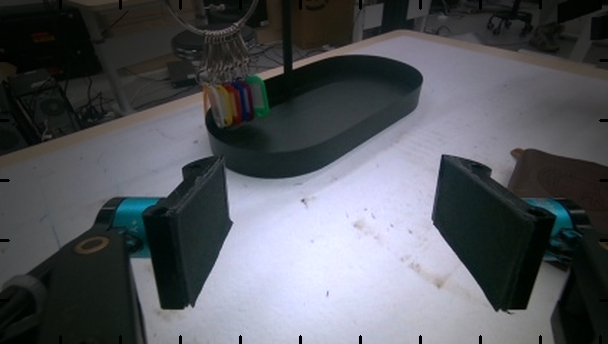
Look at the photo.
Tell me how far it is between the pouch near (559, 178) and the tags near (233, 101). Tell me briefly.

About 11.7 in, straight-line.

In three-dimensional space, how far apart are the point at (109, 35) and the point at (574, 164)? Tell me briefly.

Somewhere around 72.8 in.

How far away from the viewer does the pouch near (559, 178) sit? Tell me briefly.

Around 9.3 in.

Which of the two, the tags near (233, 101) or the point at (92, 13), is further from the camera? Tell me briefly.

Looks like the point at (92, 13).

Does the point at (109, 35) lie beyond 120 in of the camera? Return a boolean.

false

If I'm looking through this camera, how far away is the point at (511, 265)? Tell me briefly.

Looks like 2.7 in.

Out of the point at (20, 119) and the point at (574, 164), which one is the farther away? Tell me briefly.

It's the point at (20, 119).

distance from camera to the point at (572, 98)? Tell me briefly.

It's about 16.0 in away.

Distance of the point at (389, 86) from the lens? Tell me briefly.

Estimated at 17.5 in.

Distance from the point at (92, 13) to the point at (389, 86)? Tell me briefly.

roughly 59.5 in

